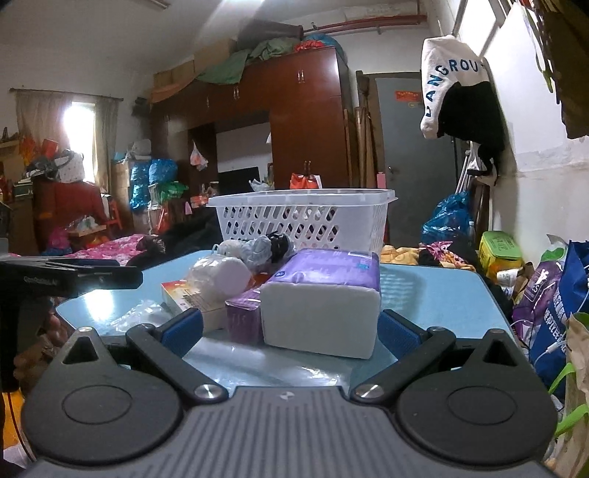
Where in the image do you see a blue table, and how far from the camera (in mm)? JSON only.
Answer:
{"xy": [434, 294], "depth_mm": 327}

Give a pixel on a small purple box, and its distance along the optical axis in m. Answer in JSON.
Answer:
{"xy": [243, 316], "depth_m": 0.237}

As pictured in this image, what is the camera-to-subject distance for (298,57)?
235.6cm

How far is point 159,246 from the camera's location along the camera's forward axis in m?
1.388

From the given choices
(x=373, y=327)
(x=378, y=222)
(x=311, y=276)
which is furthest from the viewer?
(x=378, y=222)

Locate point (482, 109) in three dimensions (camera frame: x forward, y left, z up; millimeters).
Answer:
(1004, -954, 686)

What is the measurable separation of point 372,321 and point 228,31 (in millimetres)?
4002

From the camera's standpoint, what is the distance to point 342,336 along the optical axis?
214mm

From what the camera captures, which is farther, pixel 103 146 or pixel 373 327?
pixel 103 146

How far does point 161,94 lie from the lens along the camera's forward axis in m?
3.131

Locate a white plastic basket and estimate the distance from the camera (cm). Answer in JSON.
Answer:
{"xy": [306, 217], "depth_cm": 35.8}

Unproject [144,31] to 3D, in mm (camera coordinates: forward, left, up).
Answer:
(2353, 1912, 2797)

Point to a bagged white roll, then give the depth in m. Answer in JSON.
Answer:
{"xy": [221, 276], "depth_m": 0.270}

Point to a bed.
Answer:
(107,250)

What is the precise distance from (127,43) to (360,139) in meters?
3.413

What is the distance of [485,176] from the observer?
1184 millimetres

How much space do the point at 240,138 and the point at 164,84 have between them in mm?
1467

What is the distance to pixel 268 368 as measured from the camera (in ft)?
0.654

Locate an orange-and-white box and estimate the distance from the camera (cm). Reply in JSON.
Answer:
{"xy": [184, 294], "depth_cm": 30.7}

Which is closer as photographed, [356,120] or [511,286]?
[511,286]

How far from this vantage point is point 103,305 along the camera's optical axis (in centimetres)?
33.4

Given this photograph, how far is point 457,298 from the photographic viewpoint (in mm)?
310

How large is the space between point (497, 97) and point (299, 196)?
4.665 feet
